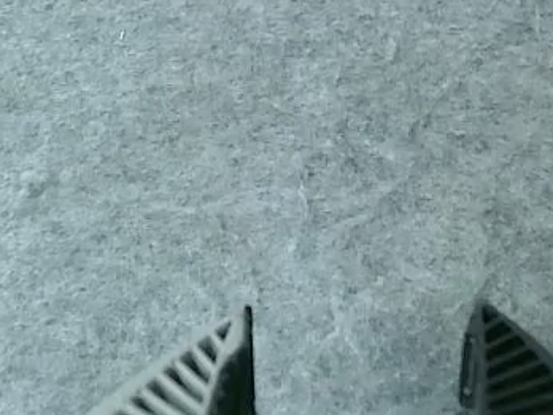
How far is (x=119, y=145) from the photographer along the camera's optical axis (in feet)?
1.054

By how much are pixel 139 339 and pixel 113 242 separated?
0.155ft

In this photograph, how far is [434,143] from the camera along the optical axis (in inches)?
11.54

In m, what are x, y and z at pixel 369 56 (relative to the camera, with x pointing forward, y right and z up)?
(0.331, 0.043, 0.070)

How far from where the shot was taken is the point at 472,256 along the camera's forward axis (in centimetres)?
25.7

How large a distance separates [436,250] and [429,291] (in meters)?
0.018

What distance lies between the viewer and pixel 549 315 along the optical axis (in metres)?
0.238

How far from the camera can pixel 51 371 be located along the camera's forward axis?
0.849 feet

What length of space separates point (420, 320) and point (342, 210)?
0.057 m

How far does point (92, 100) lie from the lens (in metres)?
0.341

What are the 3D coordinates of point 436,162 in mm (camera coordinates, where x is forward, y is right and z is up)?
(287, 65, 18)

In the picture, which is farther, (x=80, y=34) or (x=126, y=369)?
(x=80, y=34)

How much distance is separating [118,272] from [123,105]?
0.092 meters

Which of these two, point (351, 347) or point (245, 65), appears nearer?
point (351, 347)

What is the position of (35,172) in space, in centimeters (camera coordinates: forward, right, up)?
(31.9, -10.4, 1.5)

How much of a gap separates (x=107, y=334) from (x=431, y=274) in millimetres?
119

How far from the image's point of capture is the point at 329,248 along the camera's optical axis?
0.269 meters

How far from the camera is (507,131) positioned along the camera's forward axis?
290 millimetres

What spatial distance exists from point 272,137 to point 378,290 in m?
0.091

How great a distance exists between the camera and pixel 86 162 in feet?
1.045
